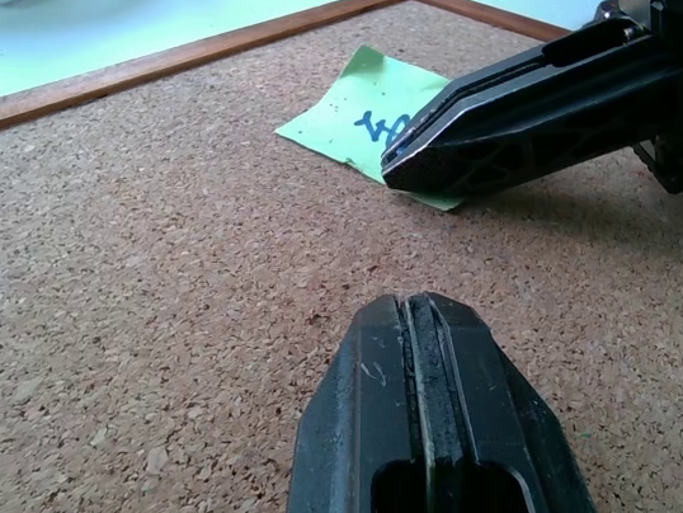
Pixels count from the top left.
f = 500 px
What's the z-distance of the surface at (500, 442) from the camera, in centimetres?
Maybe 6.0 cm.
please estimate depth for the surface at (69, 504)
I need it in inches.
Somewhere near 3.4 in.
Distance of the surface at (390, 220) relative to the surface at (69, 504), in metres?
Best guess: 0.099 m.
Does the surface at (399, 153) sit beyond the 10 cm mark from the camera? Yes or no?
Yes
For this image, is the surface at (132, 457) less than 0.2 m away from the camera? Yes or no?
Yes
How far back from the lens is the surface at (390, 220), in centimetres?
Roughly 14.3 cm from the viewpoint.
